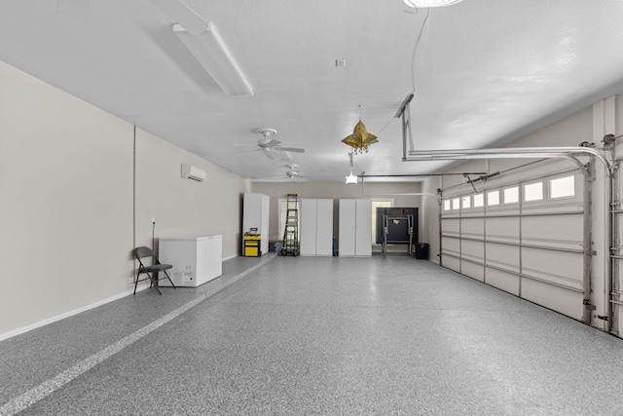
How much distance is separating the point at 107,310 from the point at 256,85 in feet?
11.1

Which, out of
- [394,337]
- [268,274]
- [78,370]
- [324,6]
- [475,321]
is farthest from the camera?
[268,274]

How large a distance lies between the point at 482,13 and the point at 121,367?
12.8 ft

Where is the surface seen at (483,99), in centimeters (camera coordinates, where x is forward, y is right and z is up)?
(355, 203, 128)

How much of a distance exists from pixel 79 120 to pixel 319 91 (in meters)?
3.01

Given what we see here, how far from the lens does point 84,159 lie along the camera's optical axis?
12.5 feet

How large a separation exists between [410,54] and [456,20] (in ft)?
1.53

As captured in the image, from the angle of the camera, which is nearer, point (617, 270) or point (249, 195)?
point (617, 270)

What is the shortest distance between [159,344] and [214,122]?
3.06m

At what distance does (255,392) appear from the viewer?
2.21m

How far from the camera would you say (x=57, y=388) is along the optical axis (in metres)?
2.24

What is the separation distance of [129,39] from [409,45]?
2.27m

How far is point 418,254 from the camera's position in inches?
395

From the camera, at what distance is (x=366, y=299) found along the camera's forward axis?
187 inches

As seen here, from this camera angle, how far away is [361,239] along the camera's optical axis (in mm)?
10367

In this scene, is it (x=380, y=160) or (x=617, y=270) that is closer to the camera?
(x=617, y=270)

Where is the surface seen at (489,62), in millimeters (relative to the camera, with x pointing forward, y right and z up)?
(2719, 1604, 1310)

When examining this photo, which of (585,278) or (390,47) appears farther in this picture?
(585,278)

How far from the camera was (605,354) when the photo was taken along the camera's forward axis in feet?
9.53

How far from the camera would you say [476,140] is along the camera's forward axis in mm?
5281

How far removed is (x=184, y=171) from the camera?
20.5ft

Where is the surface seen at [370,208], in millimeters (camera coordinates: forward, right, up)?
(10375, 2029, -34)

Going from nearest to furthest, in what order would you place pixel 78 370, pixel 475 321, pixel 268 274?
pixel 78 370
pixel 475 321
pixel 268 274
